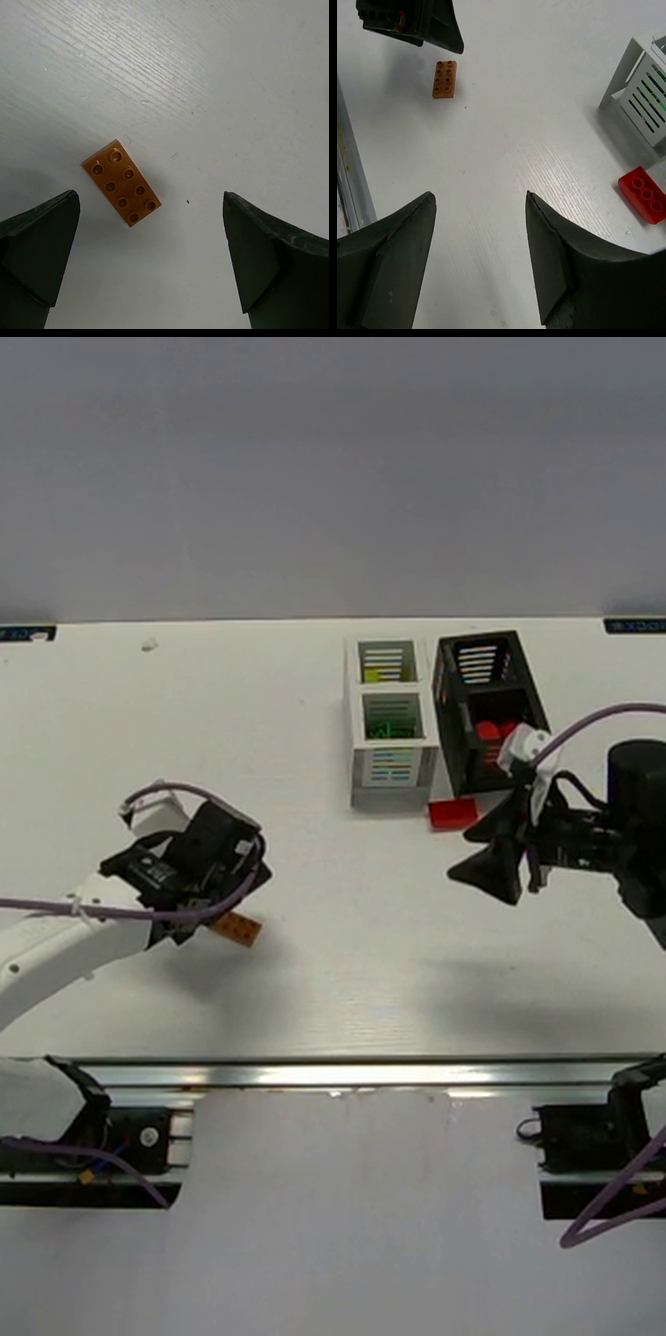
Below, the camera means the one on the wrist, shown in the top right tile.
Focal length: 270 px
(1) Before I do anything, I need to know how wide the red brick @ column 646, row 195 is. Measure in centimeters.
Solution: 3.7
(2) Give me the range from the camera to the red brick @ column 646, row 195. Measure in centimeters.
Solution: 31.4
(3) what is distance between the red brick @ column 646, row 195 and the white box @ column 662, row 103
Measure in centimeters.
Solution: 10.6
